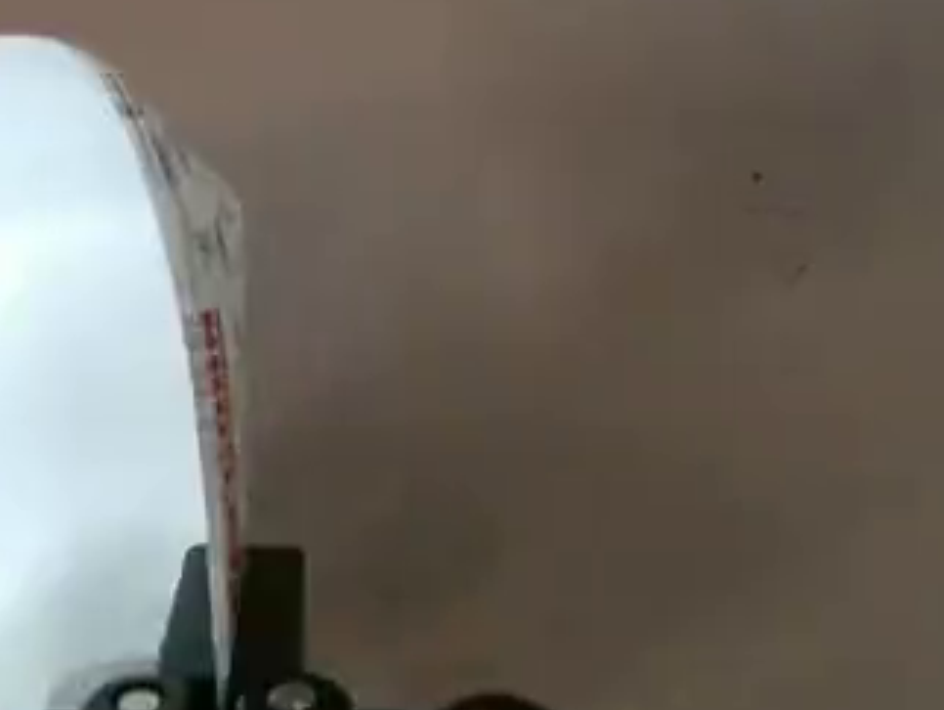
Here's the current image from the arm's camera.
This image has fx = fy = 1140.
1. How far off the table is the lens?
31.1cm.
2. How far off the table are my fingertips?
18.2cm.
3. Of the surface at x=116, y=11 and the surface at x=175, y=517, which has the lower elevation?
The surface at x=116, y=11.
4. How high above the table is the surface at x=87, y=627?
17.2cm.
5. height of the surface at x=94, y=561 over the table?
16.8cm.
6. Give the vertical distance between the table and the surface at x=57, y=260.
15.1cm.
